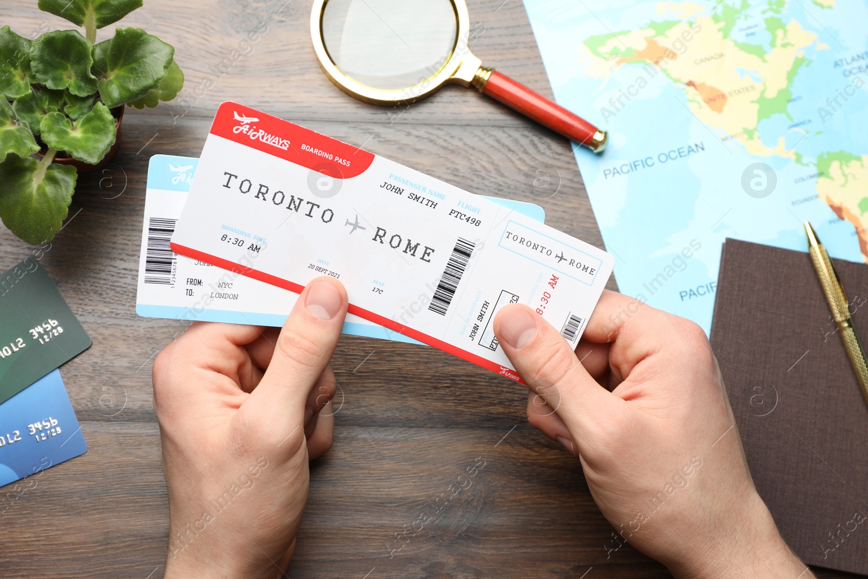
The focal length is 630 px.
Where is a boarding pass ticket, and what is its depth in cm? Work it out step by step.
Position in the image: (380, 238)
Edges: (199, 175), (591, 307)
Apparent span = √((591 − 199)² + (307 − 175)²) = 414 px
Real span ≈ 17.8 cm
Depth = focal length × real span ÷ apparent span = 630 × 17.8 ÷ 414 = 27.1 cm
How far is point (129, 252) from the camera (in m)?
0.31
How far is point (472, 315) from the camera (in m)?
0.27
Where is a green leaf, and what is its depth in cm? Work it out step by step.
Position in the image: (130, 65)
Edges: (100, 90), (160, 40)
Apparent span = √((160 − 100)² + (90 − 40)²) = 78 px
Real span ≈ 3.3 cm
Depth = focal length × real span ÷ apparent span = 630 × 3.3 ÷ 78 = 26.7 cm
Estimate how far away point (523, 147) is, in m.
0.33
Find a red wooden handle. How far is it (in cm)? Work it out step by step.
Position in the image: (543, 111)
Edges: (488, 80), (605, 145)
Apparent span = √((605 − 488)² + (145 − 80)²) = 134 px
Real span ≈ 6.8 cm
Depth = focal length × real span ÷ apparent span = 630 × 6.8 ÷ 134 = 32.0 cm
